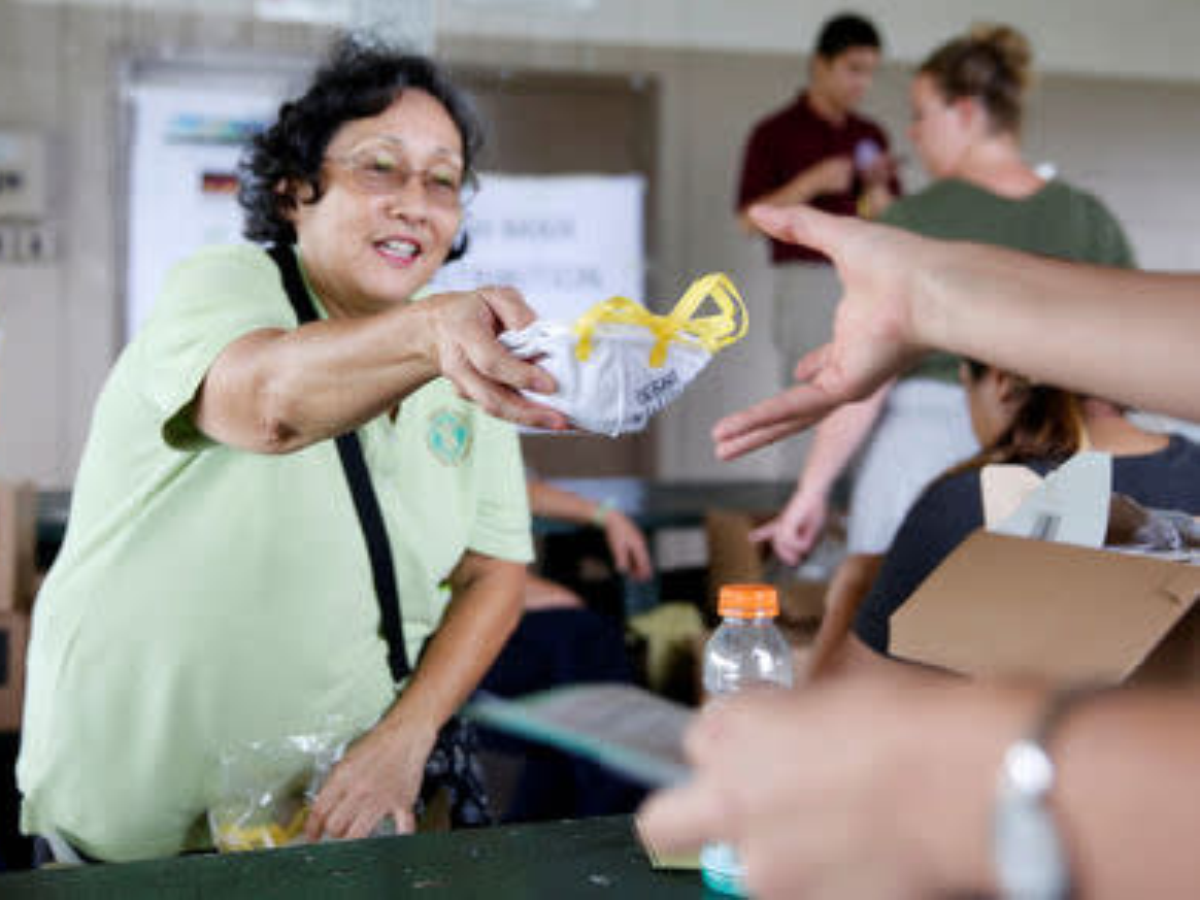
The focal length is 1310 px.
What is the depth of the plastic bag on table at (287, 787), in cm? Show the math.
Edges: (215, 847), (354, 729)
True span: about 18.9 cm
Span in the image = sqrt((354 - 215)^2 + (847 - 729)^2) = 182 px
Depth = focal length * true span / span in the image = 1310 * 18.9 / 182 = 136.0 cm
